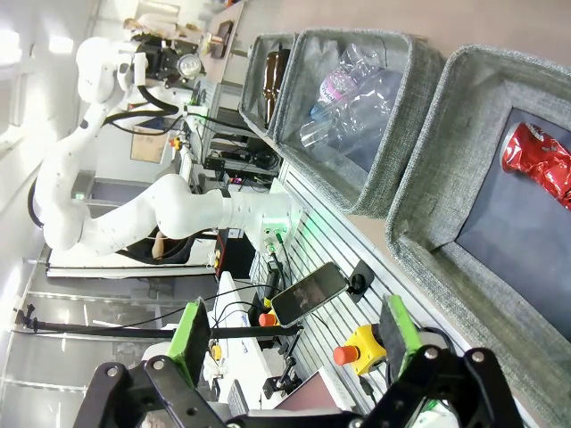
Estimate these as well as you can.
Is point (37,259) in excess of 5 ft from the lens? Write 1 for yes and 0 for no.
1

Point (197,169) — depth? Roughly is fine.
8 ft

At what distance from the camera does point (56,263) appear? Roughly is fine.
9 ft

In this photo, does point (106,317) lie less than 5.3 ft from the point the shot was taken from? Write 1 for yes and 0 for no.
0

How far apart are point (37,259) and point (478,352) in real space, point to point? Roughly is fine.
15 ft

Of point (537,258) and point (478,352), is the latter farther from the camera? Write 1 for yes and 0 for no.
0

